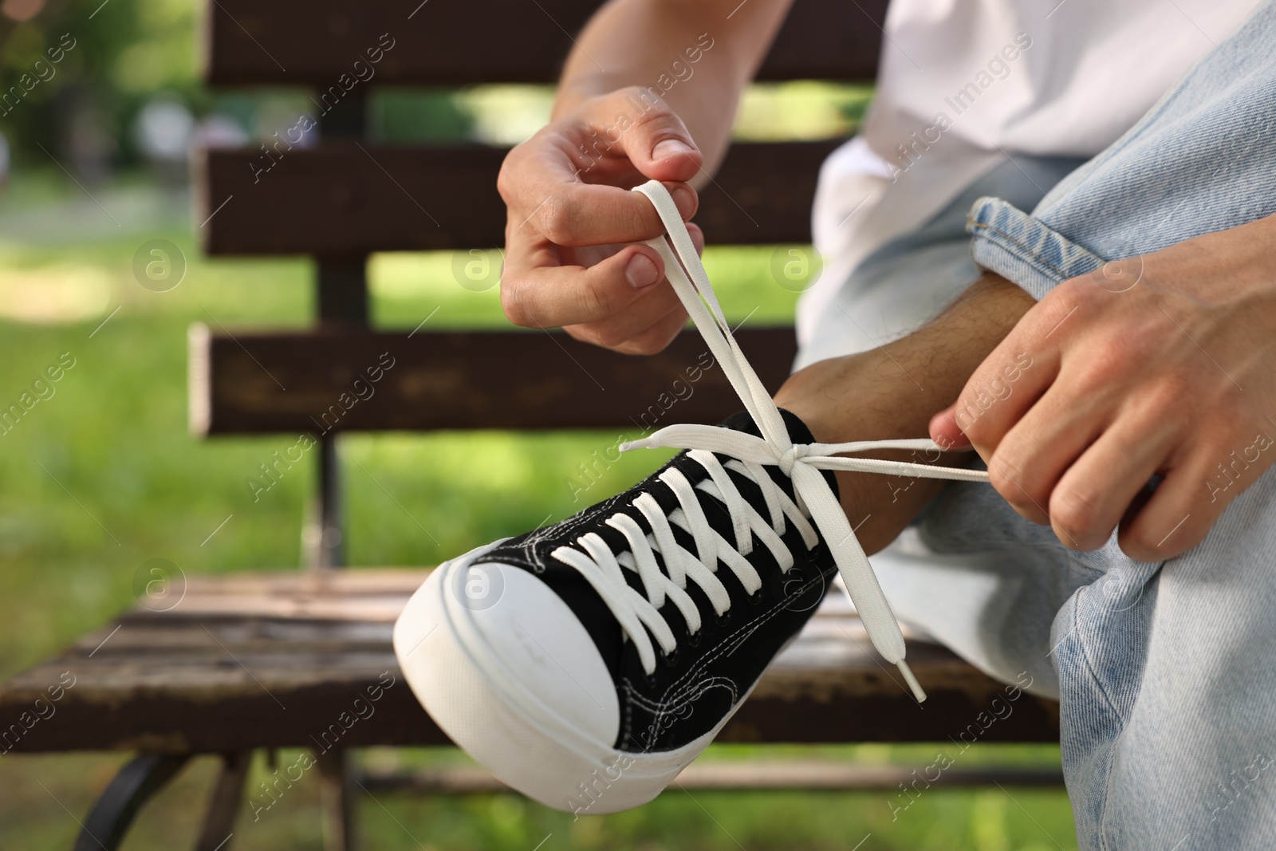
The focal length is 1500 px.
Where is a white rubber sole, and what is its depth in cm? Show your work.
Location: (517, 707)
Endpoints: (405, 608), (644, 801)
Span in pixels = √((644 - 405)² + (801 - 608)²) = 307 px
Actual span ≈ 10.5 cm
Depth = focal length × actual span / span in pixels = 1500 × 10.5 / 307 = 51.3 cm
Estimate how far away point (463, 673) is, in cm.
50.3
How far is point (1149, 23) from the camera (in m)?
0.671
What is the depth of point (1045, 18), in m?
0.701
